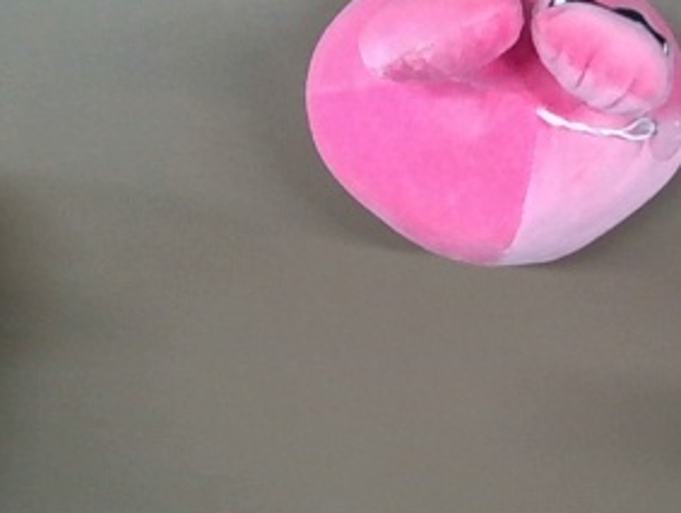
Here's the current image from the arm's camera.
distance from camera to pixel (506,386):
545mm
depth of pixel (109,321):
577mm
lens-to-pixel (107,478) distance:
601mm
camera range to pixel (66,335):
584mm
